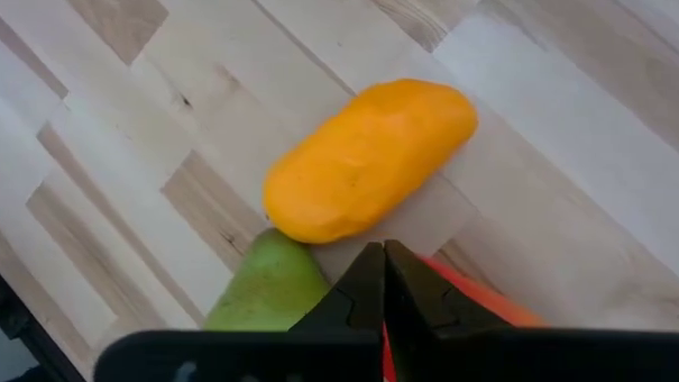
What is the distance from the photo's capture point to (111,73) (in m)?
0.250

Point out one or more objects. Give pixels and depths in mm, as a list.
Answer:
- green pear (268, 289): 171 mm
- orange-yellow fruit (369, 160): 163 mm

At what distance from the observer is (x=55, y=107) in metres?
0.261

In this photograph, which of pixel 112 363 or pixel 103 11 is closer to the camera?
pixel 112 363

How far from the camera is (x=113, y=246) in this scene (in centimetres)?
25.1

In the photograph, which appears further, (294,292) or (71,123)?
(71,123)

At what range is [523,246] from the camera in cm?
19.1

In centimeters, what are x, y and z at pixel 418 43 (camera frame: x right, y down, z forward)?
(4.4, -8.2, 20.3)

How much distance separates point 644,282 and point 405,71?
16.3 cm

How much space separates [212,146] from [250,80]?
0.048 meters

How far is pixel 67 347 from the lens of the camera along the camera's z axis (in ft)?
0.859

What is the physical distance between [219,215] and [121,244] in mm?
78

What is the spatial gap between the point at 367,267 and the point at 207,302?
0.605 ft

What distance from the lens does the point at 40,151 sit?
0.265 metres

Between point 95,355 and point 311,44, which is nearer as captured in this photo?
point 311,44

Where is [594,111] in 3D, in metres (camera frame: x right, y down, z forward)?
(0.129, -0.040, 0.183)

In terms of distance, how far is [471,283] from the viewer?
0.179 metres

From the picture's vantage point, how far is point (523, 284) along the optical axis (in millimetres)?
191
